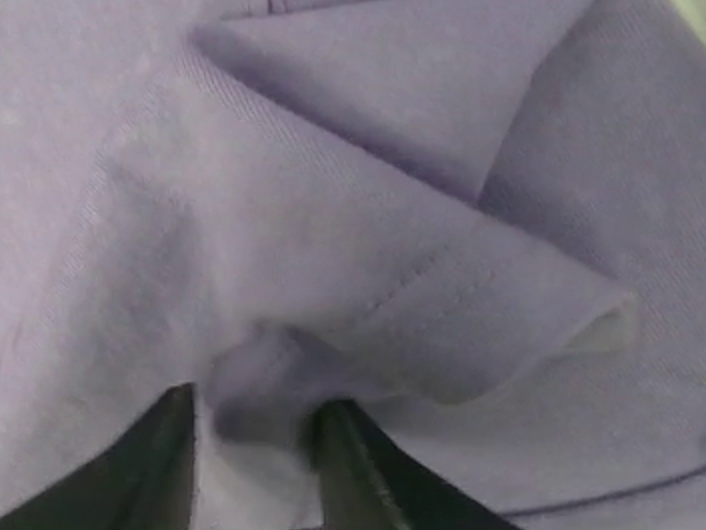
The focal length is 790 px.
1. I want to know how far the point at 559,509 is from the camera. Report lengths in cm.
15.5
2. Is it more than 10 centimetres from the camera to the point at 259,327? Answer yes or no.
Yes
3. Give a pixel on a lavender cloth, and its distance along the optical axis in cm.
255,391, 15.0 centimetres
